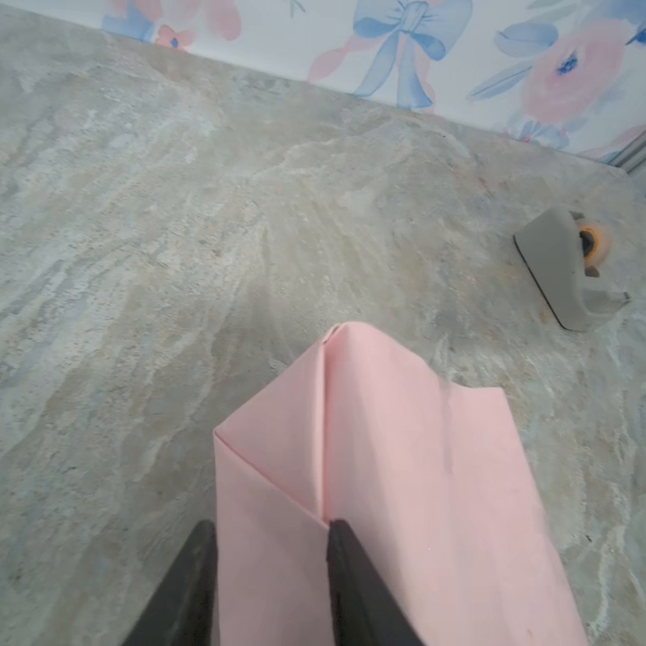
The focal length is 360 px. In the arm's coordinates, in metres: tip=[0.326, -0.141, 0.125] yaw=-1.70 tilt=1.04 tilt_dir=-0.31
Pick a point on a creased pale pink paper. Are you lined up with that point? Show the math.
Creased pale pink paper: pixel (360, 440)
Where the gripper would land if it went straight down: (208, 554)
Gap right in the picture ≈ 0.022 m
Gap up in the picture ≈ 0.022 m
Picture right, in the arm's axes = (cos(yaw), sin(yaw)) = (cos(-1.70), sin(-1.70)) = (-0.129, -0.992)
Picture up, in the arm's axes = (-sin(yaw), cos(yaw)) = (0.992, -0.129)
Move = gap right * picture right + gap up * picture up = 0.022 * (-0.129, -0.992) + 0.022 * (0.992, -0.129) = (0.019, -0.025) m
Goal = tip + move = (0.326, -0.141) + (0.019, -0.025) = (0.345, -0.166) m
Length of the move = sqrt(0.019^2 + (-0.025)^2) = 0.031 m
Lined up (within 0.02 m)? 0.031 >= 0.02, so no
